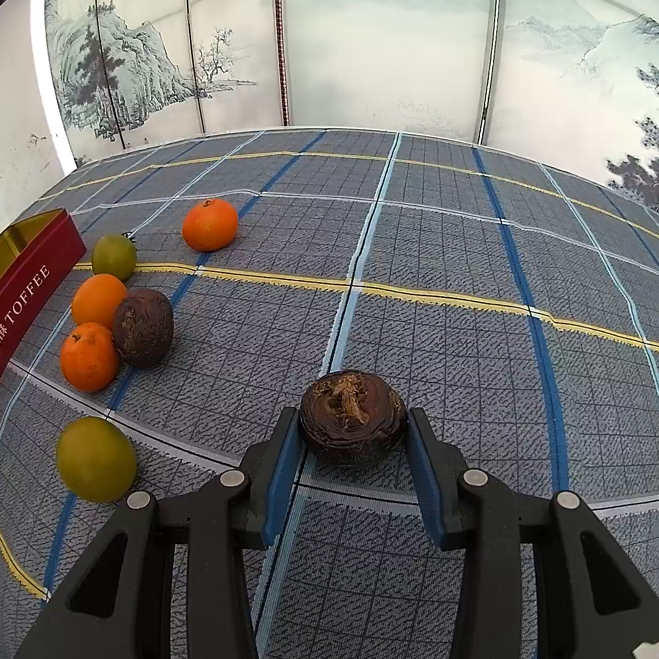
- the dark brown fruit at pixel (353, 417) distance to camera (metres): 0.10
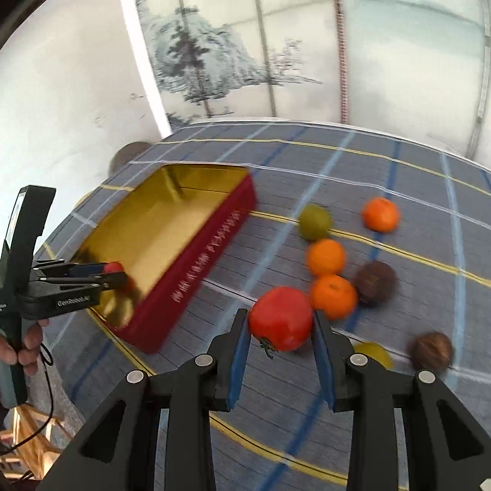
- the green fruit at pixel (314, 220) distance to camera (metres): 0.23
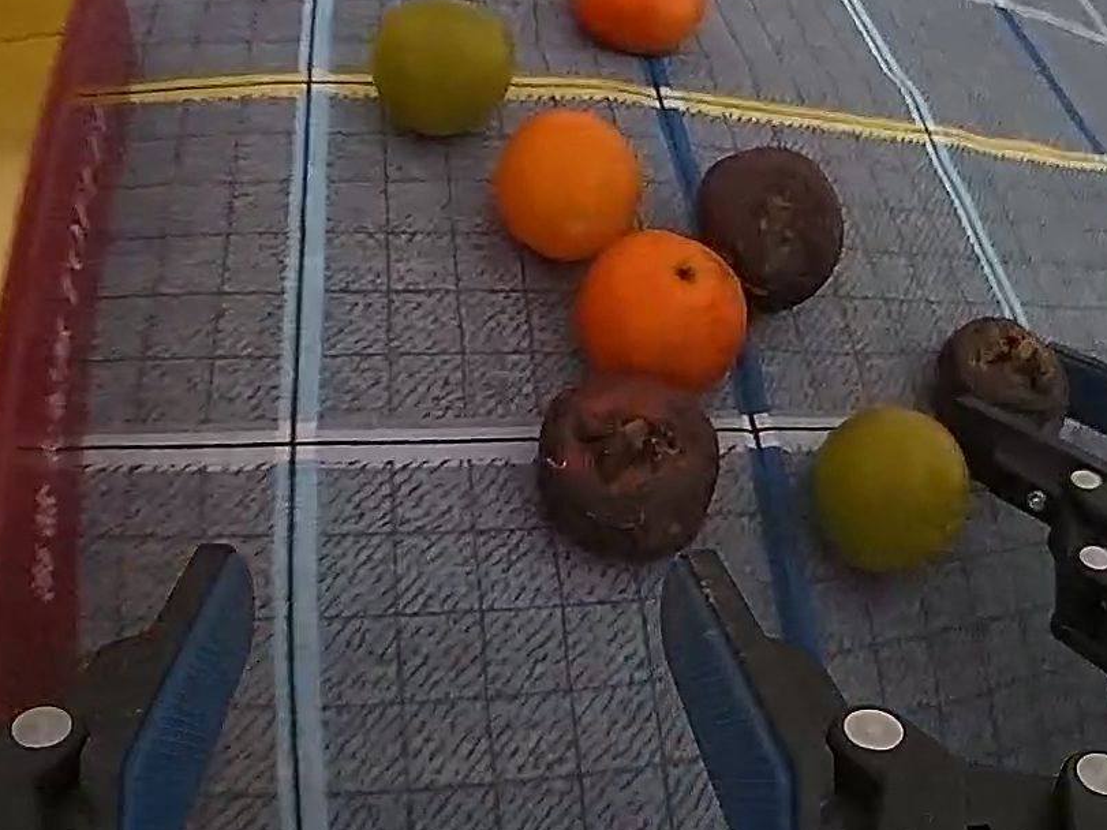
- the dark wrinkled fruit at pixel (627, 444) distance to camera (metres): 0.15
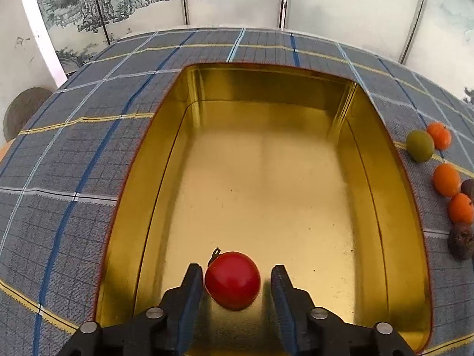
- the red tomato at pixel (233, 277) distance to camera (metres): 0.11
